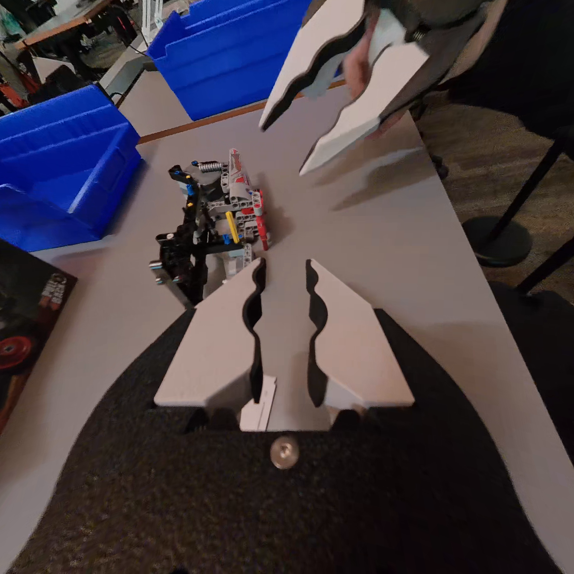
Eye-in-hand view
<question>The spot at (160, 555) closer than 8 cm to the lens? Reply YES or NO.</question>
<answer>YES.</answer>
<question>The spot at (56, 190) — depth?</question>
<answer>Roughly 44.3 cm.</answer>
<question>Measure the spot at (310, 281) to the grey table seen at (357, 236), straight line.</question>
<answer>Roughly 13.1 cm.</answer>
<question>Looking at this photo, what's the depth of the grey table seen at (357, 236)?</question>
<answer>Roughly 23.4 cm.</answer>
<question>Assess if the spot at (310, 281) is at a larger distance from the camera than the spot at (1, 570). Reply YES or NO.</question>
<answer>NO.</answer>
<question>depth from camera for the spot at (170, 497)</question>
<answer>Roughly 4.4 cm.</answer>
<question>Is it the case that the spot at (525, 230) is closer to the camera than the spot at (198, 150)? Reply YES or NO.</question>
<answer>NO.</answer>
